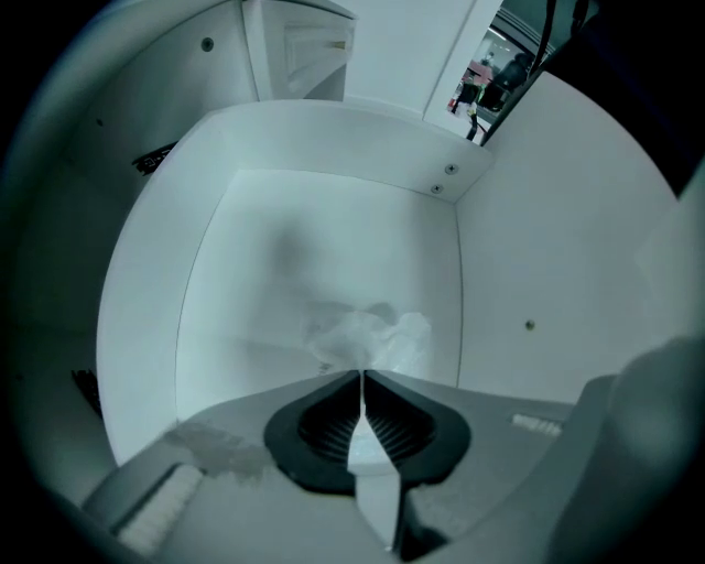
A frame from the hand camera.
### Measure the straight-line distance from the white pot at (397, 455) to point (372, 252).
I can't tell, because I don't see any white pot.

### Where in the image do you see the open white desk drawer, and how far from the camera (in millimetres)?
(329, 144), 135mm

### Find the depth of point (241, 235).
The camera is 143mm from point (241, 235).

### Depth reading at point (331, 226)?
Roughly 155mm.

